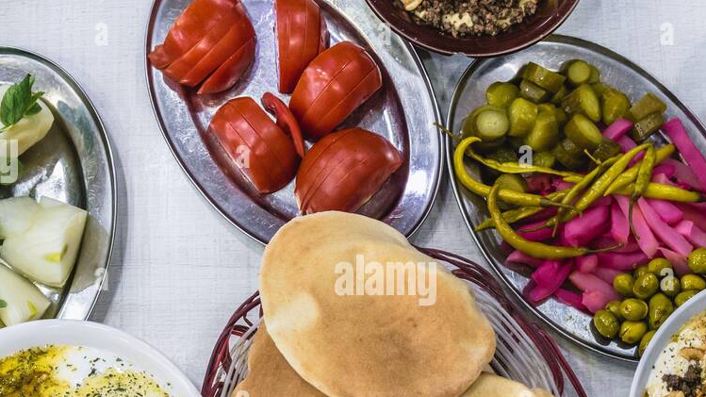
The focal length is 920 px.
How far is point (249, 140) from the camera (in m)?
0.566
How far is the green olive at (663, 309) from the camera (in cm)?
57.2
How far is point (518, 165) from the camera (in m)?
0.574
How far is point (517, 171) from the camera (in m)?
0.570
